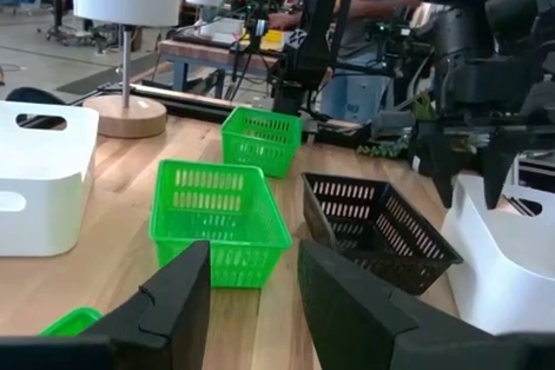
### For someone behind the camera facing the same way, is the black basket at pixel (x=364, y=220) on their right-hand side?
yes

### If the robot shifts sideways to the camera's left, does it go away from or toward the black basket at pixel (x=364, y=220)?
away from

